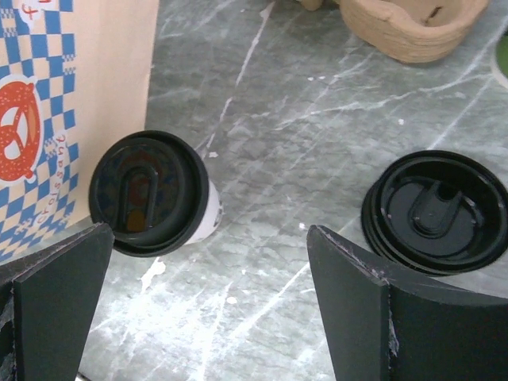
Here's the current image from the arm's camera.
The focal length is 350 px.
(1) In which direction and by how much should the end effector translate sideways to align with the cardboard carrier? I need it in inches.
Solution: right by 5.7
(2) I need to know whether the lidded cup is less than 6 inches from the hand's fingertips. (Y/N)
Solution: Y.
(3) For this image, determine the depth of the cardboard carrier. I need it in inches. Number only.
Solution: 9.9
